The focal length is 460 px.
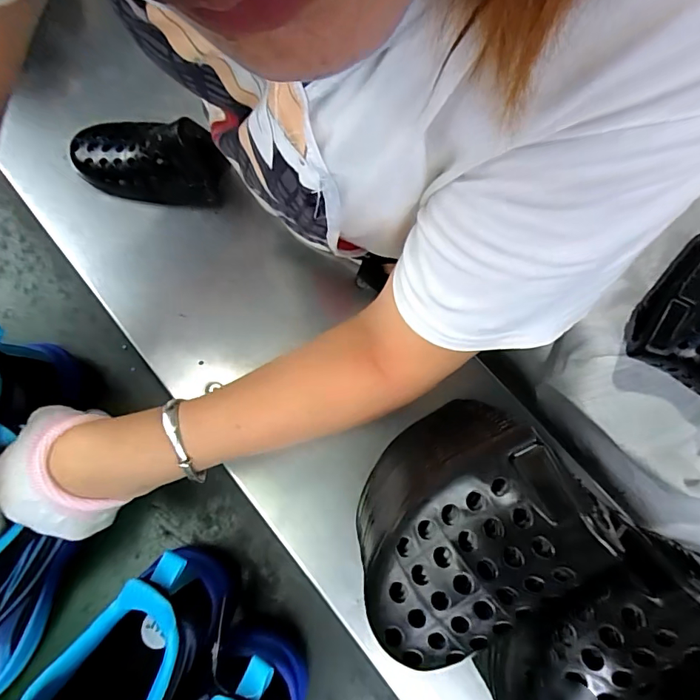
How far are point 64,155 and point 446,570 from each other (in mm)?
556

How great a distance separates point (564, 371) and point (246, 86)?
360mm

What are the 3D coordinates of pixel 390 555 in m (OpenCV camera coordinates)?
(0.022, 0.114, 0.254)

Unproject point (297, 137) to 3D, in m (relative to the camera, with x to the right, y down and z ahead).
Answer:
(-0.025, -0.101, 0.219)

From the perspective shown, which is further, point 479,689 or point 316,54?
point 479,689

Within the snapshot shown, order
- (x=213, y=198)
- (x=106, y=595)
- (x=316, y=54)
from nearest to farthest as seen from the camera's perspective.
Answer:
(x=316, y=54) < (x=106, y=595) < (x=213, y=198)

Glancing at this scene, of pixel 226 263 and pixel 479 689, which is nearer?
pixel 479 689

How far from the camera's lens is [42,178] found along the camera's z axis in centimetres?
48.7

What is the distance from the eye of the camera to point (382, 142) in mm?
200

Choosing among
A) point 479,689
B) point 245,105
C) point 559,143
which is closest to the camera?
point 559,143

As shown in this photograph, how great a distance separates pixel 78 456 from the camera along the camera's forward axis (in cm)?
27.6

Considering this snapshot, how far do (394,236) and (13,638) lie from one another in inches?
16.43

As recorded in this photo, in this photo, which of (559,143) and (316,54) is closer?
(316,54)

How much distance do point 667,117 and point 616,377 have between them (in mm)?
344

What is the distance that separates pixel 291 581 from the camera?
394mm

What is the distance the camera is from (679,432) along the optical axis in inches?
16.94

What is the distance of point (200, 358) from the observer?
428 millimetres

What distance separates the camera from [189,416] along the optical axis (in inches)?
11.22

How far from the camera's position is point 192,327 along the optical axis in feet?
1.45

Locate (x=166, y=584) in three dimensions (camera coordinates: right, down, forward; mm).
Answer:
(-120, 153, 300)

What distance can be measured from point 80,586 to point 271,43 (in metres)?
0.46

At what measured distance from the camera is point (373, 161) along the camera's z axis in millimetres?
211

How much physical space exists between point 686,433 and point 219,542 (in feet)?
1.45
